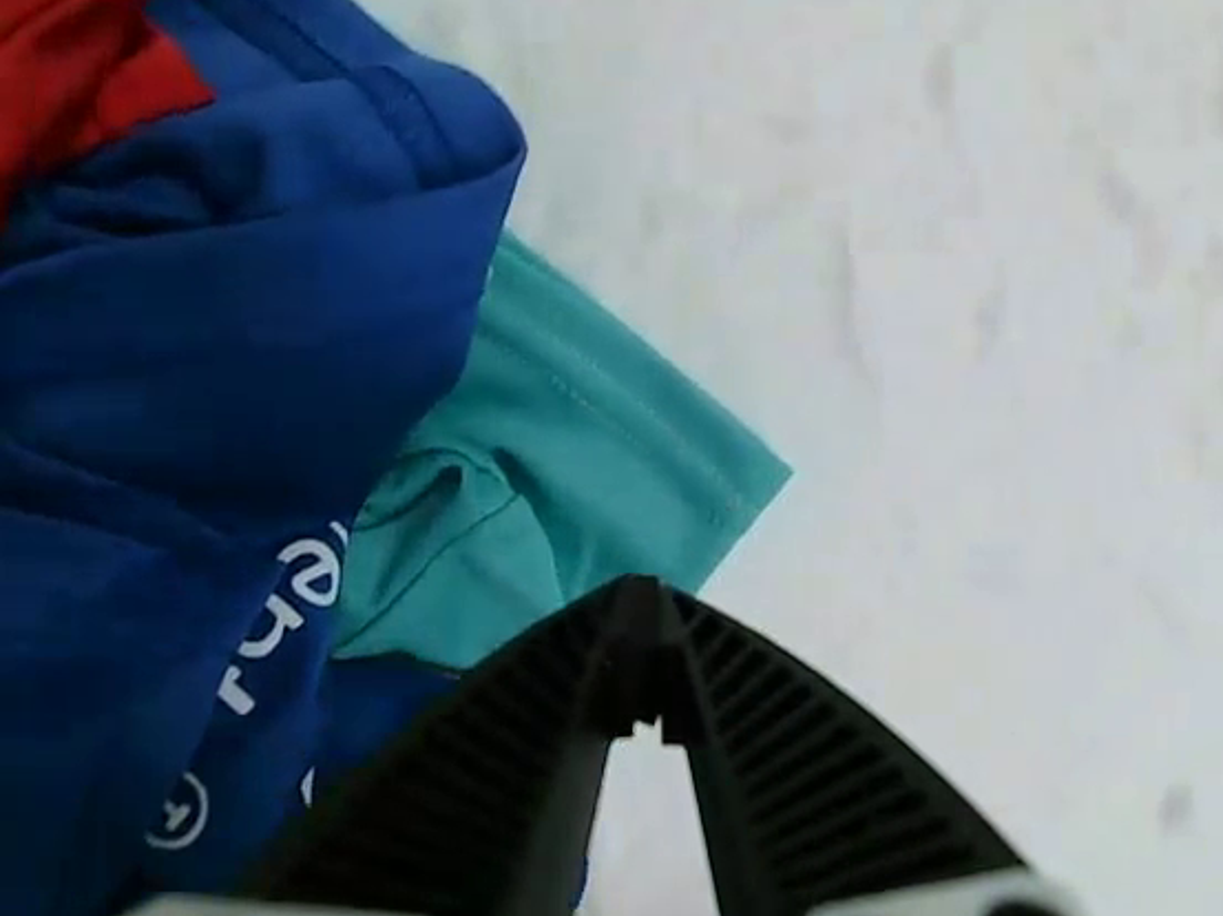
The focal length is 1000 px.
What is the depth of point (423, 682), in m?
0.19
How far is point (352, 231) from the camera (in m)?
0.14
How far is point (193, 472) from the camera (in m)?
0.15
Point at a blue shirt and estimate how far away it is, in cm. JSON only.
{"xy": [178, 379], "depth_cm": 14.0}
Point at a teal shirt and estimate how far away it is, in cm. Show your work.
Pixel: (576, 490)
Edge pixels: (412, 651), (652, 351)
Span in pixels = sqrt((652 - 412)^2 + (651 - 351)^2) = 384 px
True span: about 7.3 cm
Depth = focal length * true span / span in pixels = 1000 * 7.3 / 384 = 19.0 cm
